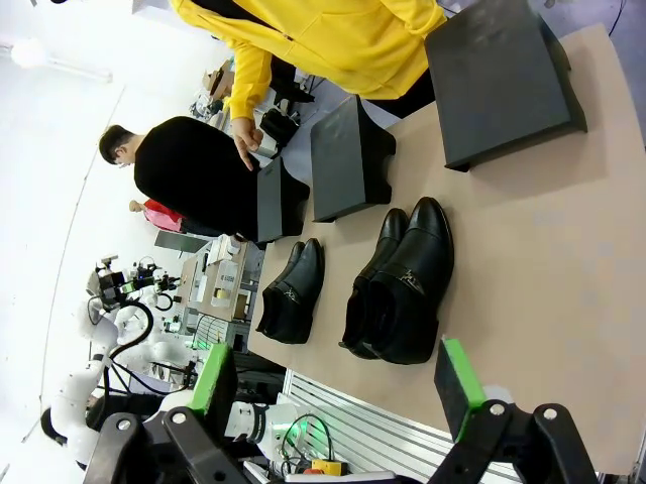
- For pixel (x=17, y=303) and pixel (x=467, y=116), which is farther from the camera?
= pixel (x=17, y=303)
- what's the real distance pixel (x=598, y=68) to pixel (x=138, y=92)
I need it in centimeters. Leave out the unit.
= 626
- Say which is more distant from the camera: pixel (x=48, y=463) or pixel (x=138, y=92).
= pixel (x=138, y=92)
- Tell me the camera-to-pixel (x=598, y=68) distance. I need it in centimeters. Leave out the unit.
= 35
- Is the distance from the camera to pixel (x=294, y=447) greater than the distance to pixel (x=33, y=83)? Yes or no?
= no
